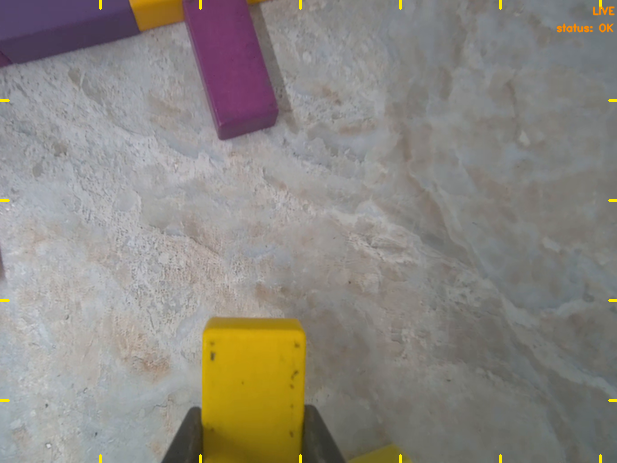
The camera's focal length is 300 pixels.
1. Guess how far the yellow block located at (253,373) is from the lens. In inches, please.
3.1 inches.
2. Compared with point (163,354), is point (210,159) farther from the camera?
Yes.
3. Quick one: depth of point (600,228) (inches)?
8.0 inches.
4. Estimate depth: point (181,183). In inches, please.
5.6 inches.
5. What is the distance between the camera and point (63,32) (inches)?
5.0 inches.
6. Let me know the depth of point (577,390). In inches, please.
7.3 inches.
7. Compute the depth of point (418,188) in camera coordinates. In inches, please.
7.0 inches.
